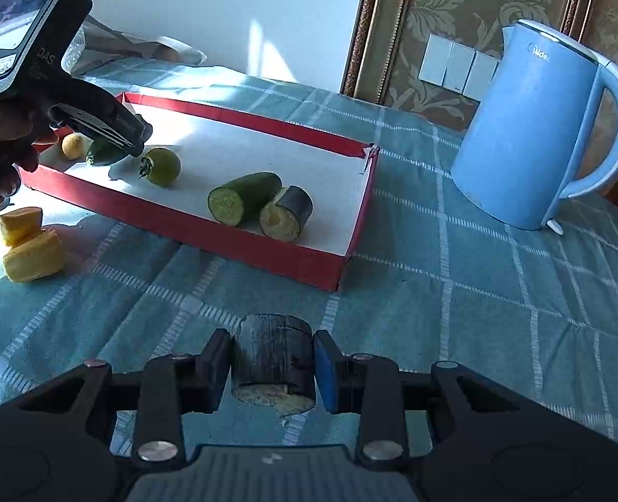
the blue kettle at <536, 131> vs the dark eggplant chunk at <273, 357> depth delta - 9.0 inches
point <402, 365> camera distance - 9.5 inches
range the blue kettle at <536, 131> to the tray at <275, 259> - 12.6 inches
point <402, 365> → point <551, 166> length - 11.7 inches
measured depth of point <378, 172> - 16.8 inches
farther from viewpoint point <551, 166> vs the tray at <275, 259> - point <551, 166>
